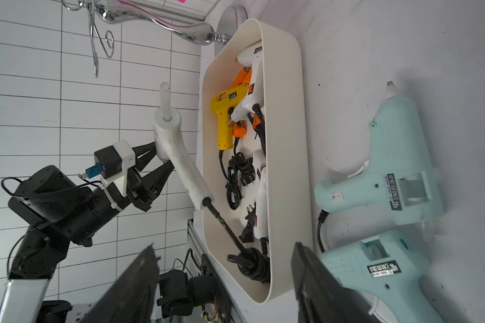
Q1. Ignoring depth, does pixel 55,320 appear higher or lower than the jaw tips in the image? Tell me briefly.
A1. Pixel 55,320 is lower in the image.

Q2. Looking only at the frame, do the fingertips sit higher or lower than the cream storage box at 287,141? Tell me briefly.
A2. In the frame, the fingertips appear lower than the cream storage box at 287,141.

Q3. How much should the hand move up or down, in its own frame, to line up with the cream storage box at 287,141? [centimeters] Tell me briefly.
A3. You'd move 4.5 centimetres down.

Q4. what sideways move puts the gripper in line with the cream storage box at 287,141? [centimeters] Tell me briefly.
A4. Best guess: 7.5 centimetres to the right.

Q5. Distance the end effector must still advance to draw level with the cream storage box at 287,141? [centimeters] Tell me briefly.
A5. 18.4 centimetres in the pointing direction.

